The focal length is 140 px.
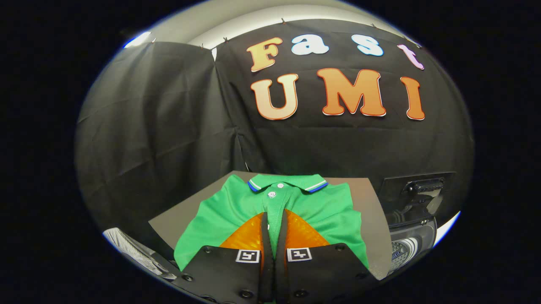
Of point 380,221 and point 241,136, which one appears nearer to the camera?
point 380,221

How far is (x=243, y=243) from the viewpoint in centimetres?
7.9

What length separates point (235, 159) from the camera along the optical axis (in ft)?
3.553

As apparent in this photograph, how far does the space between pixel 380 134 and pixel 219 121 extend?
3.561ft

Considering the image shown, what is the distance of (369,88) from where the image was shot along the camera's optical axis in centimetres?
54.4

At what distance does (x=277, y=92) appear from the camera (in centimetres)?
80.7

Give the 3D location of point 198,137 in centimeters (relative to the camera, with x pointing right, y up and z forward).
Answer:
(-51.2, 15.5, 82.8)

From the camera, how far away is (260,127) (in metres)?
0.980

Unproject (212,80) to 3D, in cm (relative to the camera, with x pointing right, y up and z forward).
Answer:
(-49.3, 71.6, 86.1)

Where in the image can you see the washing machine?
[411,237]

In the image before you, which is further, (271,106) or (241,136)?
(241,136)

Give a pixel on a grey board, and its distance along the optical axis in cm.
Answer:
(373,202), 20.4 cm

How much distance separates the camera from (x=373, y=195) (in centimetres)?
22.4

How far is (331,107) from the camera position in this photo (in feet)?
2.292

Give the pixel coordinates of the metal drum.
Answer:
[399, 251]

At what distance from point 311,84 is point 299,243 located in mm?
861

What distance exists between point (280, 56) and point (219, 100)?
0.591m

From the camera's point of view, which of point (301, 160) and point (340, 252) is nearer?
point (340, 252)

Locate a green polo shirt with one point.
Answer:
(237, 211)

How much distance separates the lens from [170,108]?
637 mm

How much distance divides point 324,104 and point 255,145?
24.73 inches
